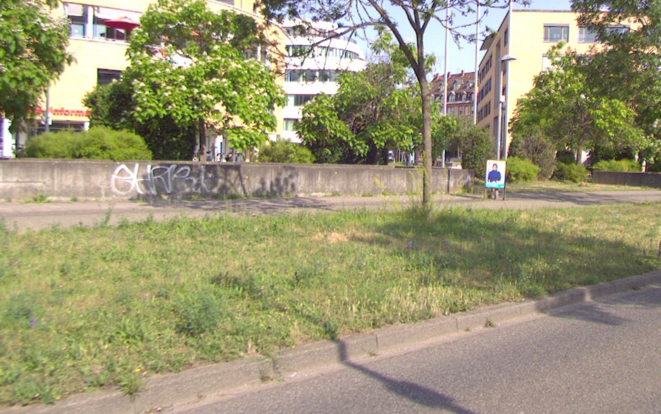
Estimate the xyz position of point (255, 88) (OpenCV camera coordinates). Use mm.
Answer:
(-2752, -4263, 22510)

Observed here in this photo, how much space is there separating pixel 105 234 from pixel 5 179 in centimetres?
571

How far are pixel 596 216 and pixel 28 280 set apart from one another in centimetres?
1244

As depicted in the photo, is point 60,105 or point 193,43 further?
point 60,105

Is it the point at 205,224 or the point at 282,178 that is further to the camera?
the point at 282,178

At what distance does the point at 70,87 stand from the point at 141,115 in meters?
27.3

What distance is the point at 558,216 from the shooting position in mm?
13862

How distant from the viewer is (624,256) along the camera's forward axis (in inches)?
350

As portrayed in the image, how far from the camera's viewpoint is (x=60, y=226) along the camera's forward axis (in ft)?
31.7

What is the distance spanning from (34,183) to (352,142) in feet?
45.1

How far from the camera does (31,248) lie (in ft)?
24.7

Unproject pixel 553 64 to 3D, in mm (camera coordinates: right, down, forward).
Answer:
(13109, -8024, 34109)

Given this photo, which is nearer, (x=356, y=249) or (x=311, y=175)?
(x=356, y=249)

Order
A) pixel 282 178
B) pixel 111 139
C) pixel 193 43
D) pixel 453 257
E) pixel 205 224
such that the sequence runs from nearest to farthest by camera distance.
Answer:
pixel 453 257 → pixel 205 224 → pixel 282 178 → pixel 111 139 → pixel 193 43

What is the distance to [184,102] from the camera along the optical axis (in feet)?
68.6

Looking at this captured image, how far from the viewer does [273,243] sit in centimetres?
898

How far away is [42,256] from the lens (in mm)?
7479

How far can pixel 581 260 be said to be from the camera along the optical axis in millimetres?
8670

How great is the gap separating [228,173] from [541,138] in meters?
22.9

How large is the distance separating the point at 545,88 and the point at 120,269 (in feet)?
105

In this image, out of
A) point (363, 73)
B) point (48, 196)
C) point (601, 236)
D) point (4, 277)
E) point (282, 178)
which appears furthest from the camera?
point (363, 73)

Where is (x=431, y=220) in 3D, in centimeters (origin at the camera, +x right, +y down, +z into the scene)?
(191, 23, 1123)

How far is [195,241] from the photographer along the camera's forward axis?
879cm
